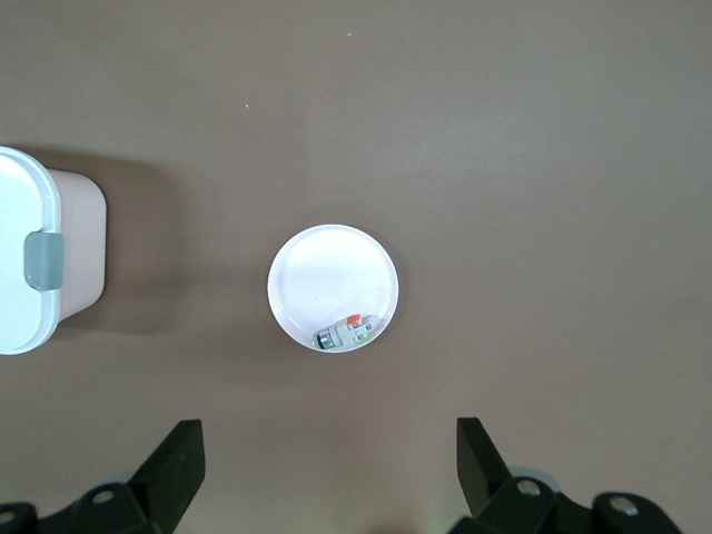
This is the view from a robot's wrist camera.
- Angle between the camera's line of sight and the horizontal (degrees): 81°
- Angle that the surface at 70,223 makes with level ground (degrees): 73°
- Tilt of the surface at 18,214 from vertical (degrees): 89°
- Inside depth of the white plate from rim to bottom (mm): 12 mm
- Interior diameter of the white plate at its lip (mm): 165 mm
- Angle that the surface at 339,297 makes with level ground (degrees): 2°
